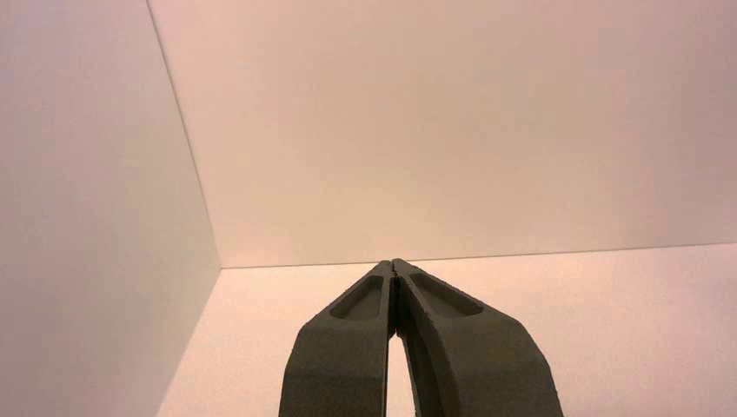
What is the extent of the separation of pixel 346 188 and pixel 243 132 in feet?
0.62

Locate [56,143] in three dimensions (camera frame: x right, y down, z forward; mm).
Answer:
(-303, -66, 363)

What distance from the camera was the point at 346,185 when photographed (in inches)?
25.43

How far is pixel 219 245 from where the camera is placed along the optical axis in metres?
0.70

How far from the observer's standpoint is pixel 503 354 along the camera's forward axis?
7.3 cm

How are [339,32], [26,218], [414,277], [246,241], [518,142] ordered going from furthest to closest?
[246,241] → [518,142] → [339,32] → [26,218] → [414,277]

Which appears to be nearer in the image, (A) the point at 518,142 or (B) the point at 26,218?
(B) the point at 26,218

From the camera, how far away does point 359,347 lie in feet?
0.25

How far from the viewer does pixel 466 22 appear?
52.7 cm

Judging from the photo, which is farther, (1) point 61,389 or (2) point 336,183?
(2) point 336,183

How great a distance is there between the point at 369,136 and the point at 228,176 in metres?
0.25

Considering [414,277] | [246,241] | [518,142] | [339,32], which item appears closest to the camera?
[414,277]

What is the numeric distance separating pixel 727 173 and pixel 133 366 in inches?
38.44

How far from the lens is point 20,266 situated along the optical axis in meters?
0.32

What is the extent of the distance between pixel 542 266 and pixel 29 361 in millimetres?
728

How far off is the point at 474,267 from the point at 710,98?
0.46 meters

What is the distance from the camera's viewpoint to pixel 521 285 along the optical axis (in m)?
0.66

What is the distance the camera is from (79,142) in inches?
15.44

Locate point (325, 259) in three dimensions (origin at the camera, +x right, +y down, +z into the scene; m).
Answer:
(-0.081, 0.091, 0.722)

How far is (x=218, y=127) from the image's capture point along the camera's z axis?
0.59 metres

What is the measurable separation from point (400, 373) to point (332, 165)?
338 mm

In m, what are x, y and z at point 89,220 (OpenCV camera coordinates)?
(-0.299, 0.009, 0.401)
